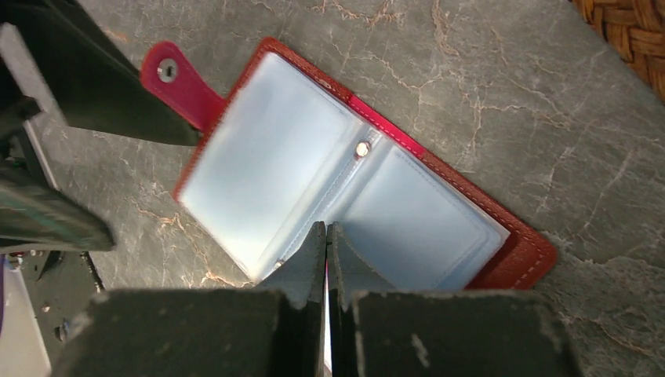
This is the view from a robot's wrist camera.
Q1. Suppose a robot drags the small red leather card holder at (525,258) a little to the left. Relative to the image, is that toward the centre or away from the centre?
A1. toward the centre

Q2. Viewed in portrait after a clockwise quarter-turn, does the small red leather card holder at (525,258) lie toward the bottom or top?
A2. bottom

